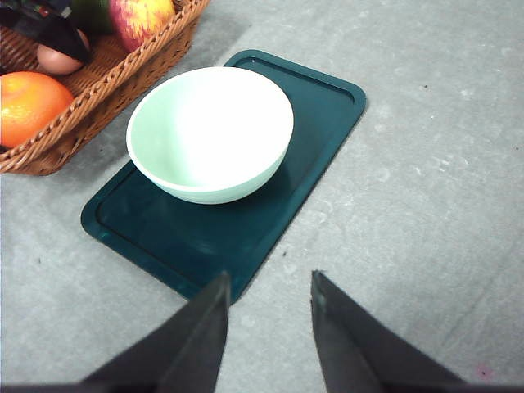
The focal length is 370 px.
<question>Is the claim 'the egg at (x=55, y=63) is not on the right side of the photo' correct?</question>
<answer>Yes.</answer>
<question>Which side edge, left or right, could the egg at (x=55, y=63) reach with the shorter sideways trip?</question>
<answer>Left.</answer>
